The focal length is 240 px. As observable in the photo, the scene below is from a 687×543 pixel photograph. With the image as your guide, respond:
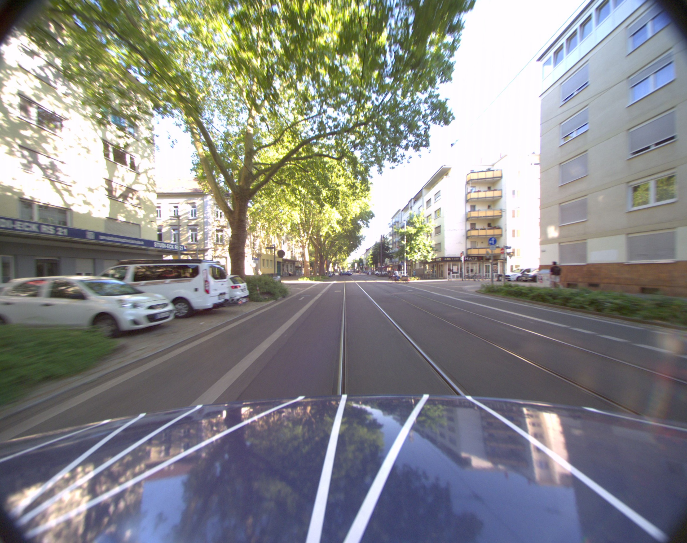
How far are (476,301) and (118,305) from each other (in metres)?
14.2

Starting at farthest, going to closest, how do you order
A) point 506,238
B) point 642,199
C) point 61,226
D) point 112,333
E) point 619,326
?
point 506,238 > point 61,226 > point 642,199 > point 619,326 > point 112,333

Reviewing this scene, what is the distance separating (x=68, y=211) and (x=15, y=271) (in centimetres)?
449

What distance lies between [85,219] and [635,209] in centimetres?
3234

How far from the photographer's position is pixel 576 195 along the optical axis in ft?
51.4

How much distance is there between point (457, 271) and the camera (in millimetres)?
36474

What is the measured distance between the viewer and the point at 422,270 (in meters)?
47.5

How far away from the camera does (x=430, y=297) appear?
14.3m

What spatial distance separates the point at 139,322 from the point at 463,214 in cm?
3944

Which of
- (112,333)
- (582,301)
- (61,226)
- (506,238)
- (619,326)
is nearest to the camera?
(112,333)

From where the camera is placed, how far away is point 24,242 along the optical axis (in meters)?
11.9

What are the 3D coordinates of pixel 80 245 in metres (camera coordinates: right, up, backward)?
(-15.22, 1.67, -13.88)

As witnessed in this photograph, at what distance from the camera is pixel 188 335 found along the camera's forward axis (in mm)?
6809

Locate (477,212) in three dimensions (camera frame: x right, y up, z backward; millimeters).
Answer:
(19223, 8940, -35012)

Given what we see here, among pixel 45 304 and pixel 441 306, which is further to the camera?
pixel 441 306

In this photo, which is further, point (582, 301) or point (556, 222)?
point (556, 222)

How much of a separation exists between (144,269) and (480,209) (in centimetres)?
4025

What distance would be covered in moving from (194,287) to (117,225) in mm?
16036

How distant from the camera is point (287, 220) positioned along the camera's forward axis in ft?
103

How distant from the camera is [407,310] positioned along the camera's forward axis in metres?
9.96

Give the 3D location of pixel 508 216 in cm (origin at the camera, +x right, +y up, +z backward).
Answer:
(2252, 791, -3322)

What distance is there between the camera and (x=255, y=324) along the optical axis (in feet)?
26.8

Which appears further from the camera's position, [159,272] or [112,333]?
[159,272]
